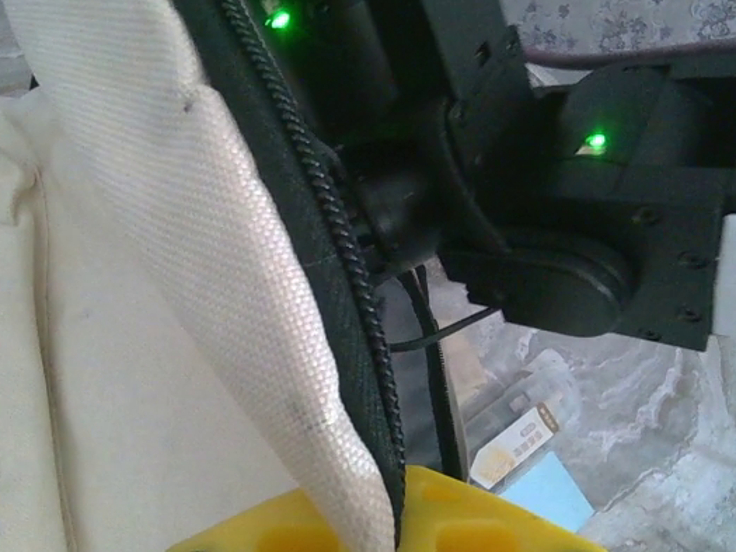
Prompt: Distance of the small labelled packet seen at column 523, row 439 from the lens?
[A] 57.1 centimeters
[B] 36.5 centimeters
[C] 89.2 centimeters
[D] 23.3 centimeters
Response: [B]

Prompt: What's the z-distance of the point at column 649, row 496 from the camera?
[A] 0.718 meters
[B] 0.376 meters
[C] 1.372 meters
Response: [B]

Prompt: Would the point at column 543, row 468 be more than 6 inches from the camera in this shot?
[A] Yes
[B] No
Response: [A]

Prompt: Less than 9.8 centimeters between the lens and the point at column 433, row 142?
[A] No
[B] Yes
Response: [A]

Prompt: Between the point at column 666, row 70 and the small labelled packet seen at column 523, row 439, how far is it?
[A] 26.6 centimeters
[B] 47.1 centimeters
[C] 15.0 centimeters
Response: [A]

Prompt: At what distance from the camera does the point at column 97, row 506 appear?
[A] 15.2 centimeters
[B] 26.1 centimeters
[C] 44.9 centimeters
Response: [B]

